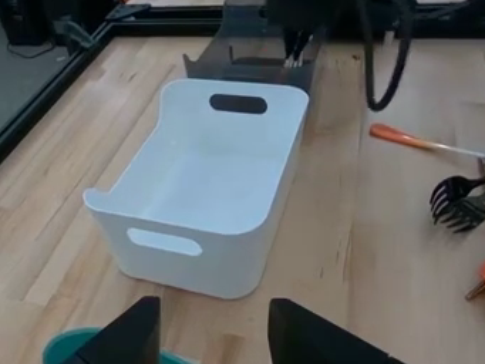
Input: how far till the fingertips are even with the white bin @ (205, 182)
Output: 356 millimeters.
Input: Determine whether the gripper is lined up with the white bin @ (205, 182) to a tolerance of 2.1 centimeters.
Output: No.
